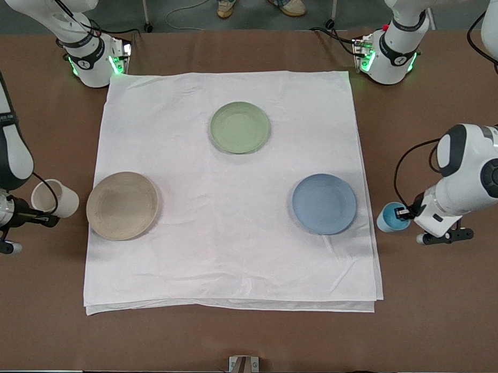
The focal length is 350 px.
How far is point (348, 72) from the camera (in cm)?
128.1
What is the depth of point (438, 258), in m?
1.052
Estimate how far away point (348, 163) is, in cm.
116.3
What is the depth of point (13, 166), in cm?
67.2
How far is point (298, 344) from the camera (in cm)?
97.7
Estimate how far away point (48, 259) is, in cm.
107.6
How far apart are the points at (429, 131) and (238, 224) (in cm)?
72.3
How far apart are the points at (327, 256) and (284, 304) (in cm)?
19.1
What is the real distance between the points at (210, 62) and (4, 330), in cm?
108.0
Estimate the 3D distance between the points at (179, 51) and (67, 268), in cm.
86.4
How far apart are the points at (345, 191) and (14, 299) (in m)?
1.046
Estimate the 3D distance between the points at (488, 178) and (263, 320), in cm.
65.6
